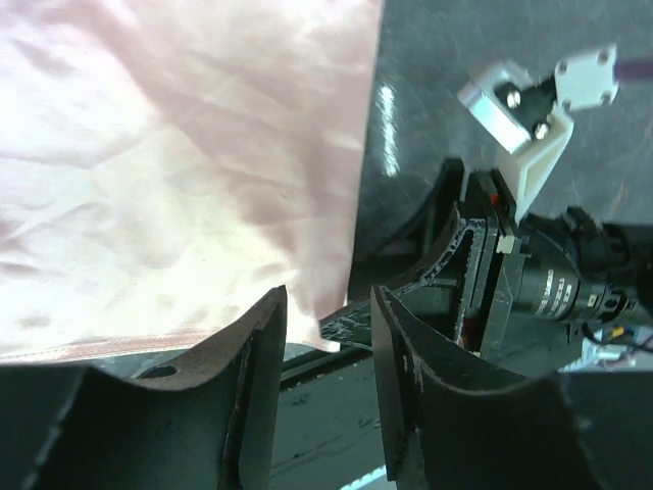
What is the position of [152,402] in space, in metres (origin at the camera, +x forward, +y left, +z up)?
(0.046, 0.021, -0.018)

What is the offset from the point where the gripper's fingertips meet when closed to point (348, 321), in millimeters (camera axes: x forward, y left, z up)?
(95, -12, -27)

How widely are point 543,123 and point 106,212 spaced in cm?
22.2

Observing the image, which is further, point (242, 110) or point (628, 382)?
point (242, 110)

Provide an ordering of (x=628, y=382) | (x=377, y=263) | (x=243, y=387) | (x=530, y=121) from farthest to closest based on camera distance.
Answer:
(x=377, y=263) → (x=530, y=121) → (x=243, y=387) → (x=628, y=382)

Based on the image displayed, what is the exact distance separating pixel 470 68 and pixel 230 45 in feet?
0.577

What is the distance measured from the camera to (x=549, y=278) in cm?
20.4

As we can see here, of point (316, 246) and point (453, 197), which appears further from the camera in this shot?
point (316, 246)

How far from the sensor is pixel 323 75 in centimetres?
24.6

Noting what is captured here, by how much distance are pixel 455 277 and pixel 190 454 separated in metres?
0.169

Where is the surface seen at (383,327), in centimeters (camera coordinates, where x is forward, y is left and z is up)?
(11.9, -1.5, -2.4)

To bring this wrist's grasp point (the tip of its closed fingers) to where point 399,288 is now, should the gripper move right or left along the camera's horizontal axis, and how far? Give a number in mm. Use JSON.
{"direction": "right", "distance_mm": 38}

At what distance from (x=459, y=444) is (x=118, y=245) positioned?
0.708 feet

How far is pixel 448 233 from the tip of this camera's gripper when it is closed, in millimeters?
81

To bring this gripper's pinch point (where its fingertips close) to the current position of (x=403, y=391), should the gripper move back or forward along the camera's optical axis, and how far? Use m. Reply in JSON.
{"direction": "back", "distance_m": 0.065}

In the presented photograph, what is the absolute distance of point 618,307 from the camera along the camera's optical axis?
20.4 cm

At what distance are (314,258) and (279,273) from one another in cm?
2.7

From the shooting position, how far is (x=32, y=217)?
0.200m

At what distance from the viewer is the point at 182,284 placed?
0.241 m

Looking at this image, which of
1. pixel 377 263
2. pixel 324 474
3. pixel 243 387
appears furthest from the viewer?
pixel 324 474

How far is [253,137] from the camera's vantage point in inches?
9.34

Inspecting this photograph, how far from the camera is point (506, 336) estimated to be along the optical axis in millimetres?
386

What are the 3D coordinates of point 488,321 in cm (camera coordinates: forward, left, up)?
(20.9, -8.2, -3.9)

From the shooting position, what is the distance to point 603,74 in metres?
0.168

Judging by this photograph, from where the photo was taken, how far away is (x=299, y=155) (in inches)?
9.94

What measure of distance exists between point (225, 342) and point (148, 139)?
16.3 centimetres

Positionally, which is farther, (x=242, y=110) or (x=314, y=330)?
(x=314, y=330)
